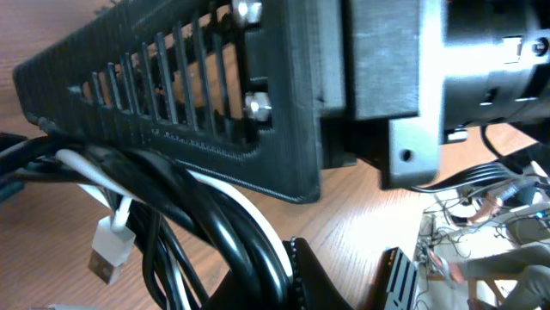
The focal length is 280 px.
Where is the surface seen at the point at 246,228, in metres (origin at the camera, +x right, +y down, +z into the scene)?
(-0.008, 0.018, 0.070)

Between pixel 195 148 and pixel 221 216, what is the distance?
1.8 centimetres

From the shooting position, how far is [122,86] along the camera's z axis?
6.9cm

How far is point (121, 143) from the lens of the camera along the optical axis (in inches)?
2.85

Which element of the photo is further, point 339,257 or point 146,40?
point 339,257

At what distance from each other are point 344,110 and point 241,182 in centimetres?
2.9

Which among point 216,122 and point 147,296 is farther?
point 147,296

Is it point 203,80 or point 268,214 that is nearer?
point 203,80

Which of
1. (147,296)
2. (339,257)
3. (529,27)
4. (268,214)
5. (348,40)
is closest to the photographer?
(348,40)

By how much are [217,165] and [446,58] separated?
76mm

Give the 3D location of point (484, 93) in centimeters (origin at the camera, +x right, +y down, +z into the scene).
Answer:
(6.7, -2.0, 9.0)

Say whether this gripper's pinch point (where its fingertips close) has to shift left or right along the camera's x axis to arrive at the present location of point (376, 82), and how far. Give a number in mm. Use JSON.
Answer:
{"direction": "right", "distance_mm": 22}

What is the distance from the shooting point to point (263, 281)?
6.6cm

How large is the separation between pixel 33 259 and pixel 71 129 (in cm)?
21.6

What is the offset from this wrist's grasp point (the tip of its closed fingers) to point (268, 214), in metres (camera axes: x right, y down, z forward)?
(-0.011, 0.046, 0.280)

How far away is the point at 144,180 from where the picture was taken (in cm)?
7.1

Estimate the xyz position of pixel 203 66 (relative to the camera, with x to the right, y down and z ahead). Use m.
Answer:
(-0.017, -0.021, 0.066)

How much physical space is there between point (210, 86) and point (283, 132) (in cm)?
2.2

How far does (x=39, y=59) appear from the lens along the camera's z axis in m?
0.067

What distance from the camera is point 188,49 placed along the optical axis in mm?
66

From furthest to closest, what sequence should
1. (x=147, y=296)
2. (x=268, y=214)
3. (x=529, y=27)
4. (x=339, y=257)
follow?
1. (x=339, y=257)
2. (x=268, y=214)
3. (x=147, y=296)
4. (x=529, y=27)

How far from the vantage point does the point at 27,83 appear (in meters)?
0.069

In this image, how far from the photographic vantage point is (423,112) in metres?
0.061

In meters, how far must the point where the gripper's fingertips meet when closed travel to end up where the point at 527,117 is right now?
0.102

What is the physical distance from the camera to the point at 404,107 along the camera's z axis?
0.060 m

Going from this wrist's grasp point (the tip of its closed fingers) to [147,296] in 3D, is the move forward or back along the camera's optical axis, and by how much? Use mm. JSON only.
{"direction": "forward", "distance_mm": 154}

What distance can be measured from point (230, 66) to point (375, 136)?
3.8 centimetres
